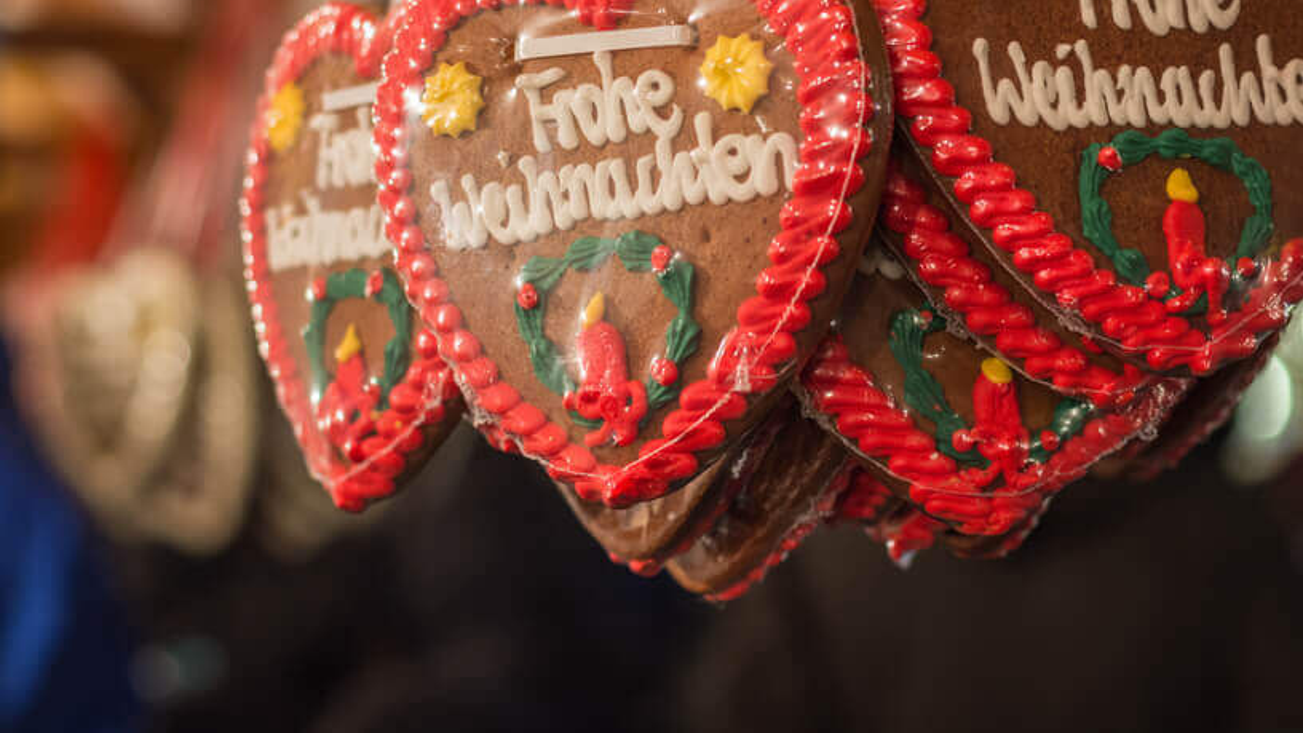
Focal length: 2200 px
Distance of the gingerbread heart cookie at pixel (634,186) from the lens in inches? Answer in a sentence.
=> The distance from the camera to the gingerbread heart cookie at pixel (634,186) is 20.4 inches.
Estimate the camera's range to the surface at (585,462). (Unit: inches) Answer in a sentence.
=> As far as I can tell, the surface at (585,462) is 20.5 inches from the camera.
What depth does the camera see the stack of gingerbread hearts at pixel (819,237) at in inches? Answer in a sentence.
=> The range from the camera to the stack of gingerbread hearts at pixel (819,237) is 19.7 inches.
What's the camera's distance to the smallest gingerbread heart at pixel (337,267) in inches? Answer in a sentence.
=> Looking through the camera, the smallest gingerbread heart at pixel (337,267) is about 23.5 inches away.
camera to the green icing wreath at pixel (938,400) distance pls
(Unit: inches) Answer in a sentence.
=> The distance between the camera and the green icing wreath at pixel (938,400) comes out to 21.5 inches.
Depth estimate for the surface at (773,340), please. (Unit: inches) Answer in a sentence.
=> As far as I can tell, the surface at (773,340) is 20.0 inches from the camera.
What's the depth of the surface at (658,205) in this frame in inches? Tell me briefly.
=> The depth of the surface at (658,205) is 20.3 inches.
